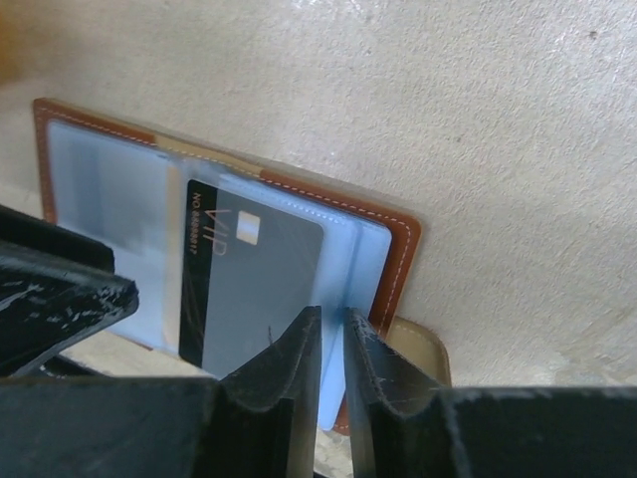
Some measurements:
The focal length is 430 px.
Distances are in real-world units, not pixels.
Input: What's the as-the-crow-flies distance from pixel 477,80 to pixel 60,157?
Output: about 16 centimeters
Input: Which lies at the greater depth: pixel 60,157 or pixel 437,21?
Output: pixel 60,157
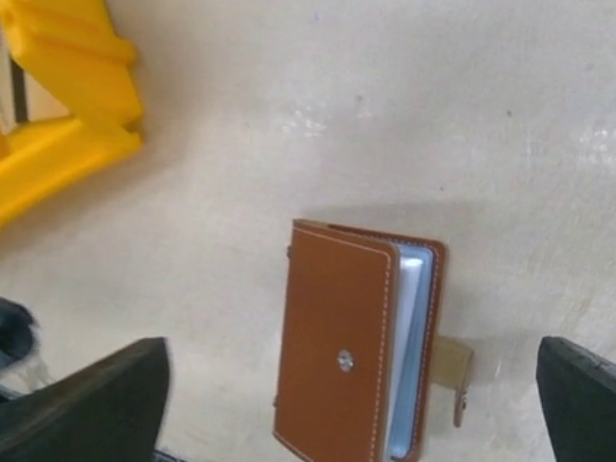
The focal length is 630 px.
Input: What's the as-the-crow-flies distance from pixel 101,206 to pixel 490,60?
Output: about 23 centimeters
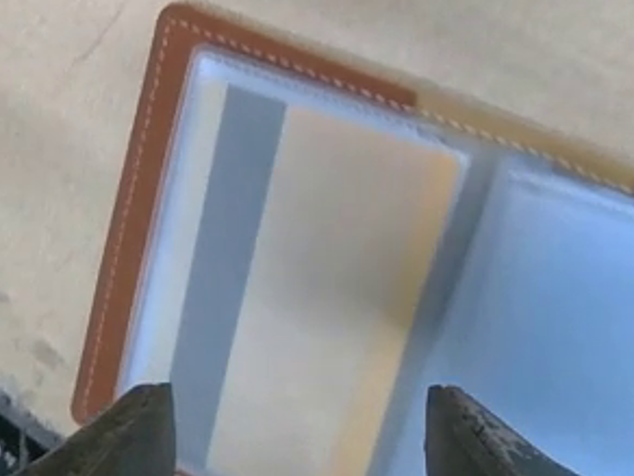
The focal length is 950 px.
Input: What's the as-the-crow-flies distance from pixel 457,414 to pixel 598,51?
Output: about 8 centimeters
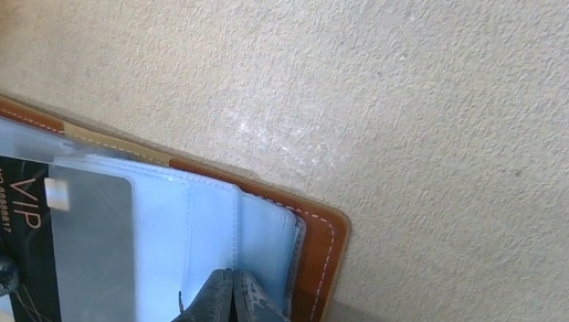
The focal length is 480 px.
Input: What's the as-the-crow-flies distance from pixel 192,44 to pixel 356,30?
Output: about 5 centimeters
